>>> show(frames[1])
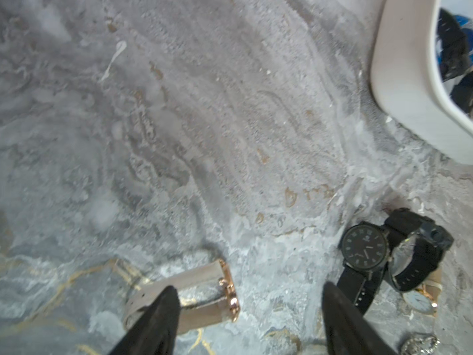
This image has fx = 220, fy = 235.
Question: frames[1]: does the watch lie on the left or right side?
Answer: right

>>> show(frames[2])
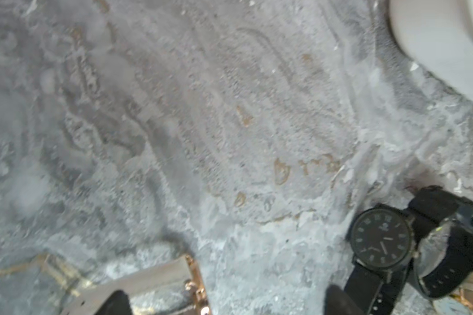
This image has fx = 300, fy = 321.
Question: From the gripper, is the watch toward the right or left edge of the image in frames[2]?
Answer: right

